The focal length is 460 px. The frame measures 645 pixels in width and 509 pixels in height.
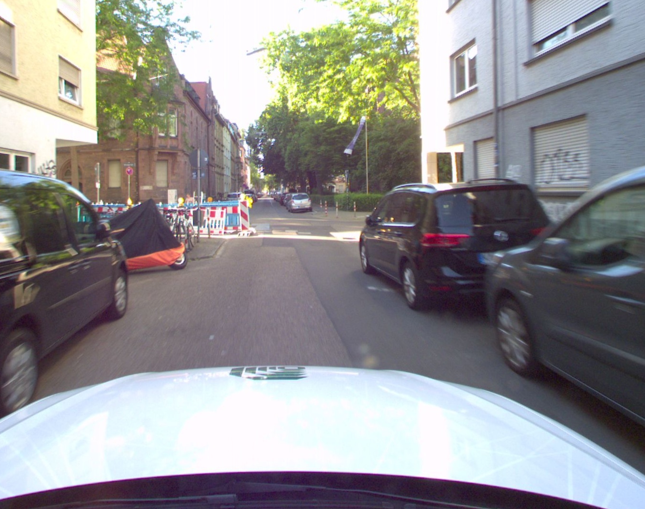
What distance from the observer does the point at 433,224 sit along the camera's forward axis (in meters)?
5.78

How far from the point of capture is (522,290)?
3967mm

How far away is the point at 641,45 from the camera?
727 cm

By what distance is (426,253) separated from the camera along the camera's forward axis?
18.9 ft

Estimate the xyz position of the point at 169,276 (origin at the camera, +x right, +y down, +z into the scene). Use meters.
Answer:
(-2.97, 0.40, 8.66)

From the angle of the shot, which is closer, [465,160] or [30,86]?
[30,86]

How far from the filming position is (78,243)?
400 centimetres

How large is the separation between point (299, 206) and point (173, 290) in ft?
91.1

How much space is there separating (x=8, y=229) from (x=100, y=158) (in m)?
31.5

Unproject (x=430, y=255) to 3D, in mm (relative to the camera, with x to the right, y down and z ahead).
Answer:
(1234, -18, 5770)

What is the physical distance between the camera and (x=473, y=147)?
12990mm

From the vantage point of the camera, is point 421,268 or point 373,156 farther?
point 373,156

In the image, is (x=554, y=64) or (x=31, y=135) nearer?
(x=554, y=64)

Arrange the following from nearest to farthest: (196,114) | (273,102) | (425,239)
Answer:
(425,239) < (196,114) < (273,102)

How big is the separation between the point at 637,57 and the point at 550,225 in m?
5.50

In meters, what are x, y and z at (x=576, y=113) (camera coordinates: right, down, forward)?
(4.54, -2.57, 8.82)

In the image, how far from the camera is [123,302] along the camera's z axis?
5.77m

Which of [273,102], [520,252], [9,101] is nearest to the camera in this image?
[520,252]

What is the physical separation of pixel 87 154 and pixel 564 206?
33.4 meters

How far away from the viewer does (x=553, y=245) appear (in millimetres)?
3437

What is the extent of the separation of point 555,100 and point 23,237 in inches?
377

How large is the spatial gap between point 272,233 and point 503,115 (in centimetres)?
865

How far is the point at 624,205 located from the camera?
3.00 metres
